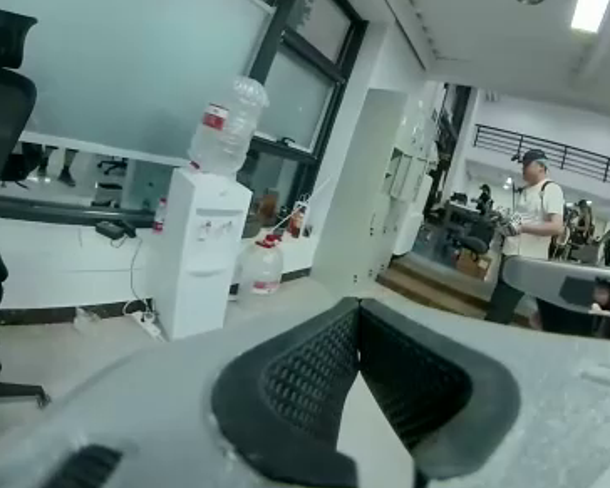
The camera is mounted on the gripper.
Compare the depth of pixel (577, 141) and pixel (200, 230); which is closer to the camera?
pixel (200, 230)

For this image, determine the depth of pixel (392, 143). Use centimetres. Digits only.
187

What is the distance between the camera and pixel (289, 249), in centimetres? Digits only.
220

